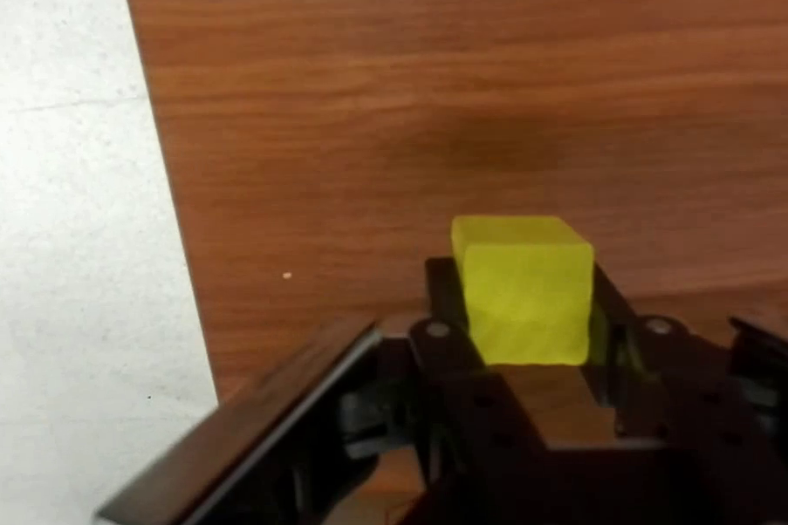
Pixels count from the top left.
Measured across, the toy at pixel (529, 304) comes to 2.9 cm.
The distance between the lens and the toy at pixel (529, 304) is 14.3 cm.
